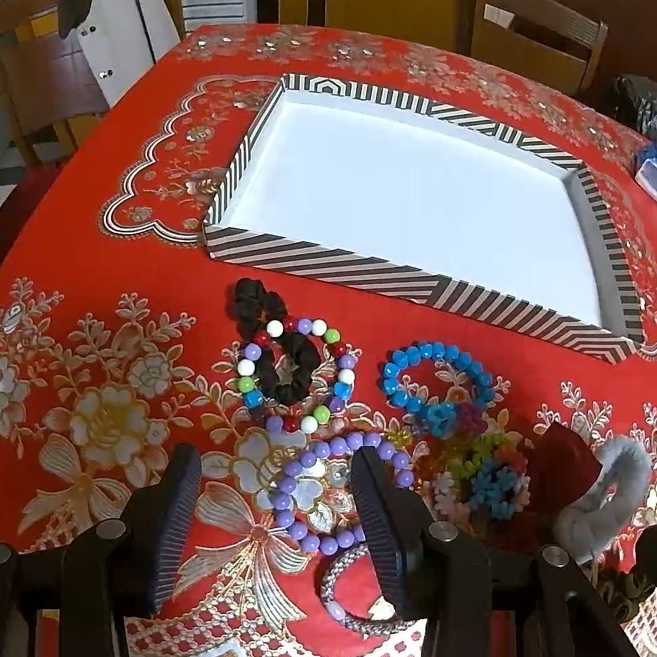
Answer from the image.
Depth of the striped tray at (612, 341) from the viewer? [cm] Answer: About 20.4 centimetres
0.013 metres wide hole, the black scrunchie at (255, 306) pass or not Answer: No
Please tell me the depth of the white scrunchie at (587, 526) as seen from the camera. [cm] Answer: About 15.3 centimetres
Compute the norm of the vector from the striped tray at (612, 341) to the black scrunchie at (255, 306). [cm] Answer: About 25.2 centimetres
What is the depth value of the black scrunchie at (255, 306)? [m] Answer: About 0.227 metres
